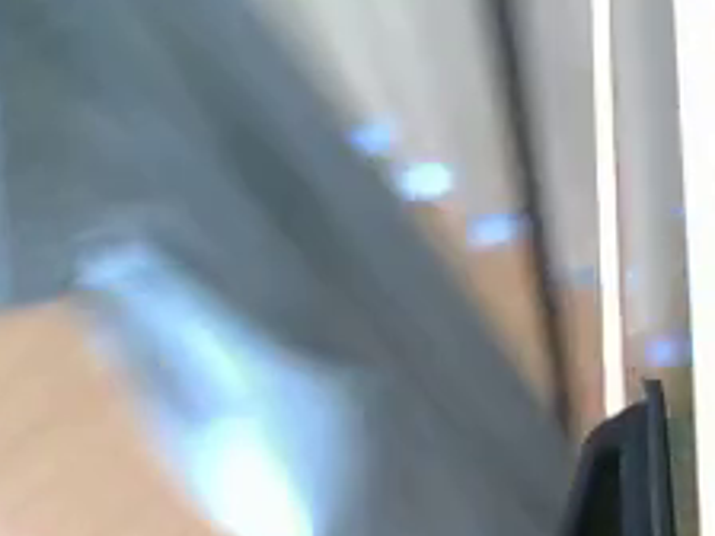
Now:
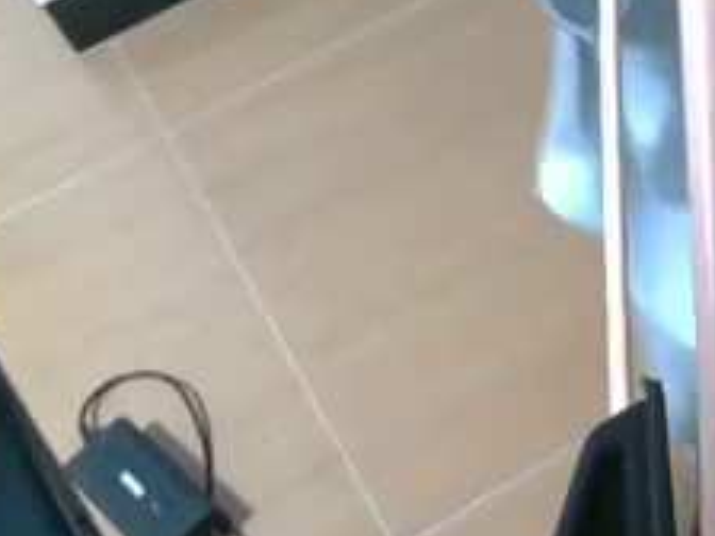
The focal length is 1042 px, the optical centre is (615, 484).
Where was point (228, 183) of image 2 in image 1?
out of view
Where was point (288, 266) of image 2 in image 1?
[20, 493]
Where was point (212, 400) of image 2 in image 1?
out of view
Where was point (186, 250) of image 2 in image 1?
out of view
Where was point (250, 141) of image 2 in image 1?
out of view
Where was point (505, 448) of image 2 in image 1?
out of view
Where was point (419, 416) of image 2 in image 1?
out of view
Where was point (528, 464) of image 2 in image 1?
out of view
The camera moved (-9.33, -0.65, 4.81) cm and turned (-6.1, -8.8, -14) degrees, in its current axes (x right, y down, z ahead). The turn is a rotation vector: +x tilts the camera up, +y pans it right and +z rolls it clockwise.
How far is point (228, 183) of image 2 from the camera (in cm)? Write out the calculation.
Same point in image 1: out of view, so can't triangulate
Depth by eye ≈ 150.9 cm
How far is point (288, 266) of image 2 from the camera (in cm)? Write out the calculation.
Same point in image 1: (20, 493)
Lens distortion: too large to triangulate
Depth by eye ≈ 143.2 cm
